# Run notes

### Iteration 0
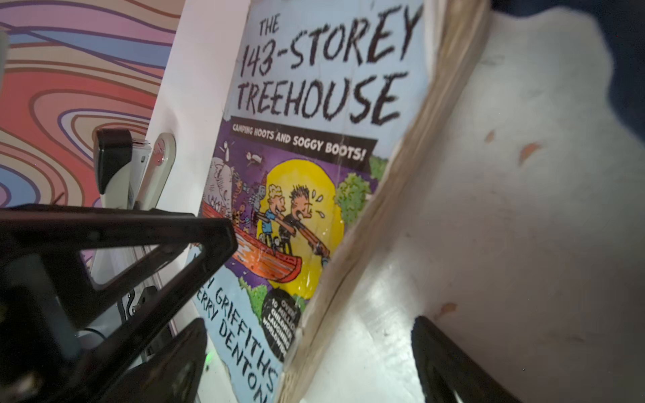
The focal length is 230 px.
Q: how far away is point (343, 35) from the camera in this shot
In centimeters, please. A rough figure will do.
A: approximately 9 centimeters

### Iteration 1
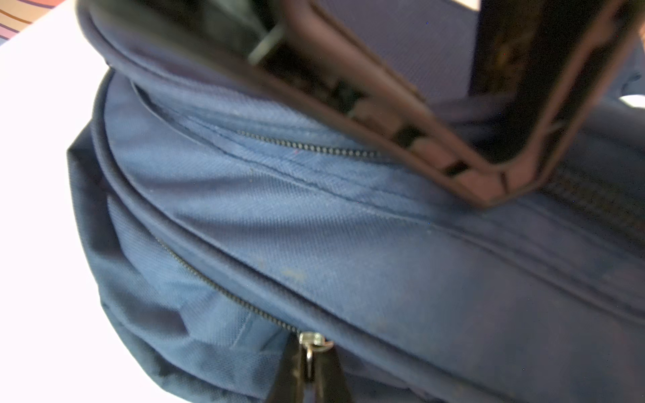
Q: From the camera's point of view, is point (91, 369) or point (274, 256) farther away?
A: point (91, 369)
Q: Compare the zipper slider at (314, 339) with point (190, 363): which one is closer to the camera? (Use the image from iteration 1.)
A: the zipper slider at (314, 339)
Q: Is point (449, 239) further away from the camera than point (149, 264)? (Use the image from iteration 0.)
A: no

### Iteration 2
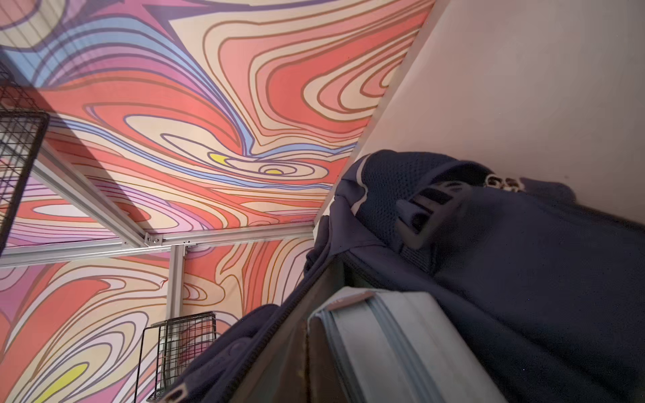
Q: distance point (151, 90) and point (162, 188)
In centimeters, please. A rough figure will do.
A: approximately 22 centimeters
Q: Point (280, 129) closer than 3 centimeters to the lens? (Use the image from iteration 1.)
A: no
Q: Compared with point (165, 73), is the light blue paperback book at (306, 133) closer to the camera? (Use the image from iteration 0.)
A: yes

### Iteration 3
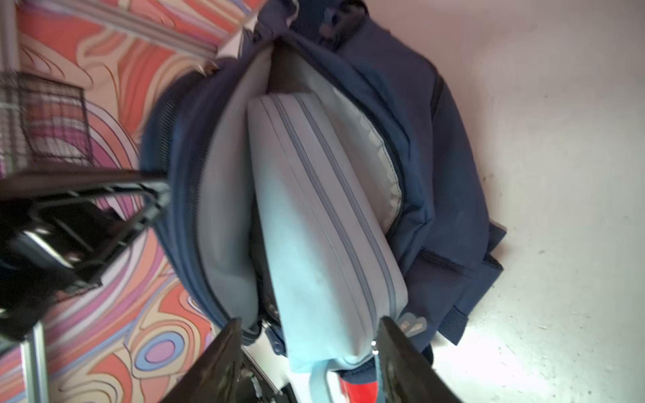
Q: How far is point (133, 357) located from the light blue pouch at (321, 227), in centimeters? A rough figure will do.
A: approximately 76 centimeters

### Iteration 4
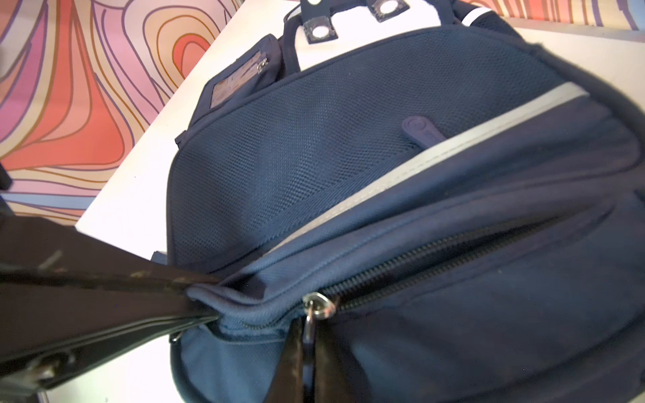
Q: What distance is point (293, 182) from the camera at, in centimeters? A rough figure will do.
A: approximately 13 centimeters
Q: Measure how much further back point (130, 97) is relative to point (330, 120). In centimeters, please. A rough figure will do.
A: approximately 32 centimeters
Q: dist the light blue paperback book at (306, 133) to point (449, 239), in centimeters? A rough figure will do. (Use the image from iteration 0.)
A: approximately 7 centimeters
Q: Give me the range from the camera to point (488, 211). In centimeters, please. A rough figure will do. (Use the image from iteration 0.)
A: approximately 8 centimeters
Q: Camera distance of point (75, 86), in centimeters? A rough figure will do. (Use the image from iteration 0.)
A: approximately 28 centimeters
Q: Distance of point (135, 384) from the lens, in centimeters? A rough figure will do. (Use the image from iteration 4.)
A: approximately 27 centimeters
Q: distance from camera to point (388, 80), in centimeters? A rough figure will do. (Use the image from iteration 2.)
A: approximately 31 centimeters
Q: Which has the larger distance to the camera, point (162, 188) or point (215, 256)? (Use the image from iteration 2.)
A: point (215, 256)
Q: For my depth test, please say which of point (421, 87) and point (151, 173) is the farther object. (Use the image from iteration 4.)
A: point (151, 173)
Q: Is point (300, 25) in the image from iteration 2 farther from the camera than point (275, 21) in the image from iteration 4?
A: no
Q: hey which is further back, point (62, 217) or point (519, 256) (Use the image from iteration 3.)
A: point (519, 256)
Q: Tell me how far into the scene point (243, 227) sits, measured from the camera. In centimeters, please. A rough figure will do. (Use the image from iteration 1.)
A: approximately 8 centimeters
